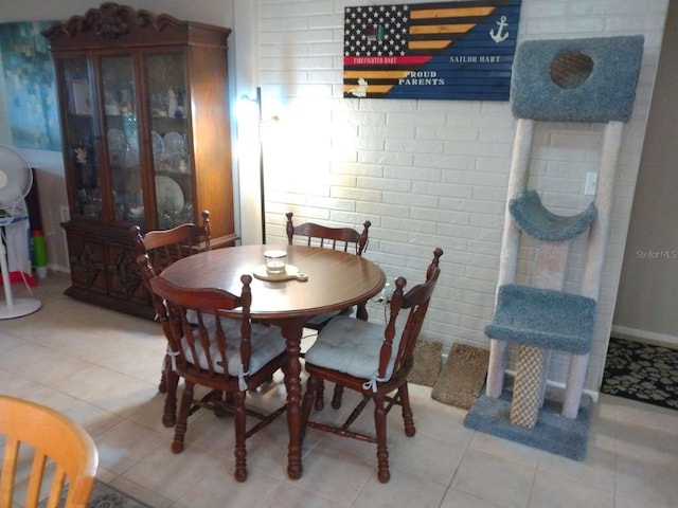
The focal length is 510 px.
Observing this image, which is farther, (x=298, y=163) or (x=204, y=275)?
(x=298, y=163)

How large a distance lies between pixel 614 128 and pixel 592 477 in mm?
1428

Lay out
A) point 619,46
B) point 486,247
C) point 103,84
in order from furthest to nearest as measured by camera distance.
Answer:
point 103,84 → point 486,247 → point 619,46

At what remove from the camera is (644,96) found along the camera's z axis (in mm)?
2209

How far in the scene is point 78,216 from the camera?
11.9ft

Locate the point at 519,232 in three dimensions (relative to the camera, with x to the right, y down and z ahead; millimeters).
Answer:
(842, -101, 2379)

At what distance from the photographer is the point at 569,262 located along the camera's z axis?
8.24 ft

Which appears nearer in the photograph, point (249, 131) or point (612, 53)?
point (612, 53)

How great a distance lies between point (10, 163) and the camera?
3.44 metres

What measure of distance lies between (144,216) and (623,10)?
2864 mm

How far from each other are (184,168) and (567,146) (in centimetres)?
217

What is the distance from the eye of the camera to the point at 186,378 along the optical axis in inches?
80.7

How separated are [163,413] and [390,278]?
1.43m

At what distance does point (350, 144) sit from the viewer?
294 cm

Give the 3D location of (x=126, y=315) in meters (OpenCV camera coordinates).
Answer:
(-1.46, 0.42, 3.50)

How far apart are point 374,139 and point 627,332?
2.10 meters

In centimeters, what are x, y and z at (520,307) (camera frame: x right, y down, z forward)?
(83, 24, 233)

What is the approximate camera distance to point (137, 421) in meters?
2.36

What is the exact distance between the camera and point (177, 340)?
2.02 metres

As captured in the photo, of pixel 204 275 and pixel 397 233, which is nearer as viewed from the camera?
pixel 204 275

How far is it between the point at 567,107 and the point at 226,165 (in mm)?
2030

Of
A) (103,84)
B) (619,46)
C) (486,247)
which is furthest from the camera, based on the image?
(103,84)

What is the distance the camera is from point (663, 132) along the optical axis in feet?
9.78
